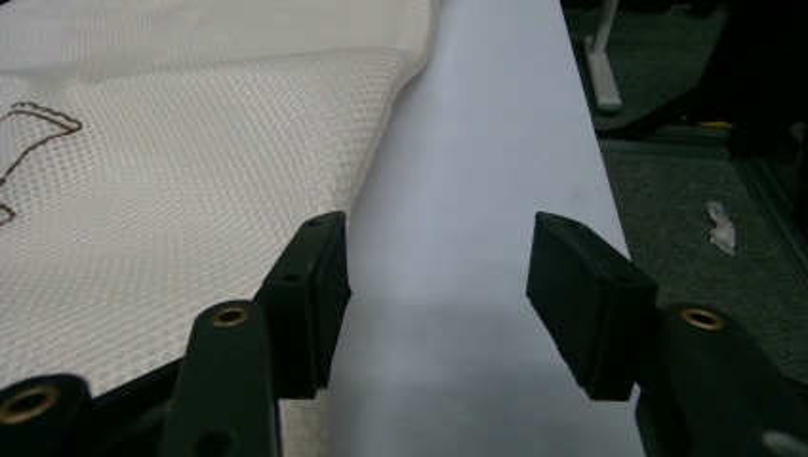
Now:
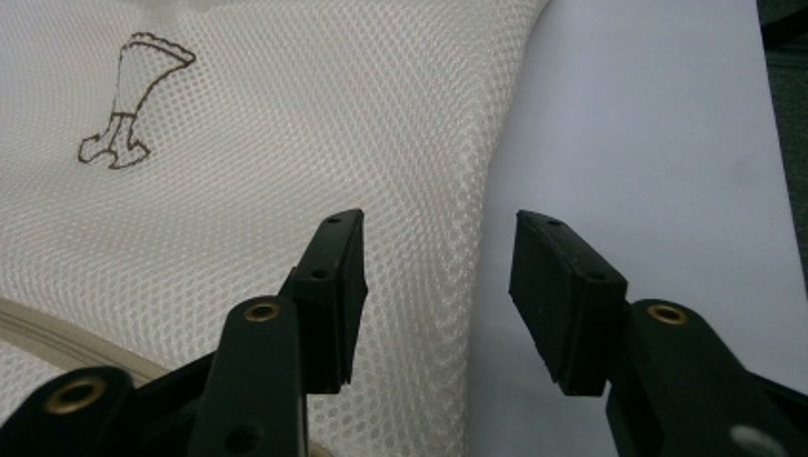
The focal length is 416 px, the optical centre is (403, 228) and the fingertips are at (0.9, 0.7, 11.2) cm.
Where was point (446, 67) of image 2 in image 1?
[314, 117]
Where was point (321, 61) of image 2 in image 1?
[205, 123]
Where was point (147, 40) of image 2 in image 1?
[28, 109]
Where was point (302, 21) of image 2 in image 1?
[189, 89]
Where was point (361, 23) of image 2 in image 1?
[243, 88]
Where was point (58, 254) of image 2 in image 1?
out of view
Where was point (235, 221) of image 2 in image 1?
[105, 273]
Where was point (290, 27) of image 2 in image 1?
[178, 95]
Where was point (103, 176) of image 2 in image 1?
out of view
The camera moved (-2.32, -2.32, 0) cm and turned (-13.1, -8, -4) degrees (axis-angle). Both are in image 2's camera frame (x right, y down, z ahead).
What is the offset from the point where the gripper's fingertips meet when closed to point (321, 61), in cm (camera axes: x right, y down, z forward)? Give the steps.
Match in image 1: (205, 123)
Lens distortion: small
Corrected for the turn = (205, 123) rotated by (13.1, 8, 4) degrees = (269, 10)
Shift in x = 269 − 321 = -52 px
Pixels from centre = 269 − 403 = -134 px
Depth = (focal length × move right − pixels from centre × move ahead) ÷ shift = (416 × (-2.32) − (-134) × 0) ÷ (-52) = (-965.12 − 0) ÷ (-52) = -965.12 ÷ (-52) = 18.6 cm
Right of the camera = (x − centre x) × depth ÷ focal length = (321 − 403) × 18.6 ÷ 416 = -3.7 cm
Down from the camera = (y − centre y) × depth ÷ focal length = (61 − 228) × 18.6 ÷ 416 = -7.5 cm
From the fingertips = (right, down, depth) − fingertips = (-3.7, -7.5, 18.6) − (0.9, 0.7, 11.2) = (-4.6, -8.2, 7.4) cm
If I closed now, would that point be between the fingertips? no
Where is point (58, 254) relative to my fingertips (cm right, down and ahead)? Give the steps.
Match in image 1: out of view, so can't triangulate
Estimated depth ≈ 17.1 cm
Right of the camera ≈ -14.4 cm
Down from the camera ≈ 1.1 cm
From the fingertips = (right, down, depth) − fingertips = (-14.4, 1.1, 17.1) − (0.9, 0.7, 11.2) = (-15.3, 0.4, 5.9) cm
If I closed now, would that point be between the fingertips? no
